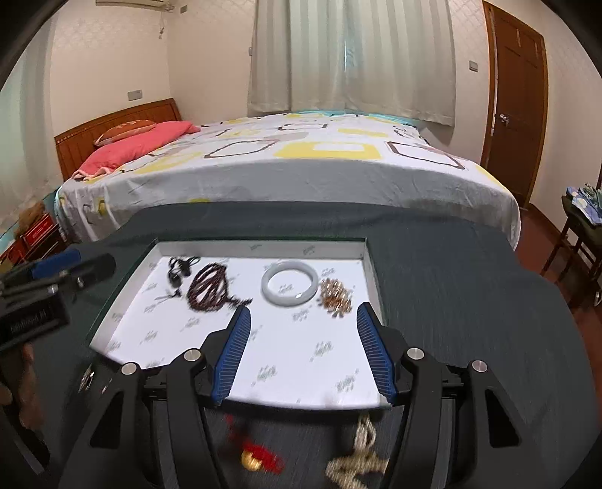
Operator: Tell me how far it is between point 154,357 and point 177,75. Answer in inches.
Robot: roughly 96.2 in
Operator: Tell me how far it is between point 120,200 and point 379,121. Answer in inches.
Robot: roughly 57.3 in
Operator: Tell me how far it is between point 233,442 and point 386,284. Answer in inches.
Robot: roughly 9.5 in
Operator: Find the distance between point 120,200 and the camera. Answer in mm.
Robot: roughly 611 mm
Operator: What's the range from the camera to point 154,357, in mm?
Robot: roughly 192 mm
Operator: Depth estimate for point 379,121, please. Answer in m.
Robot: roughly 1.256 m
